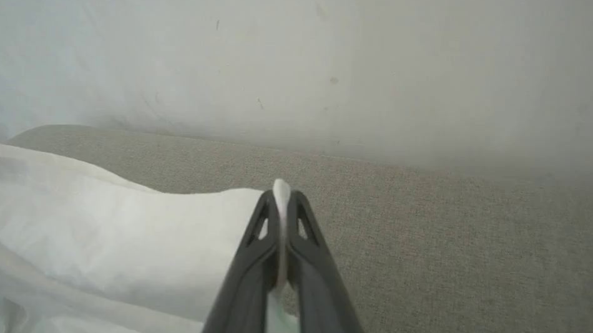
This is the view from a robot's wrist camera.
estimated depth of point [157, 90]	19.7 in
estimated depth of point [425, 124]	14.9 in
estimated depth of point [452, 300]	9.1 in
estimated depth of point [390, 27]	12.0 in
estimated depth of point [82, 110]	25.1 in
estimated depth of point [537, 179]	15.0 in
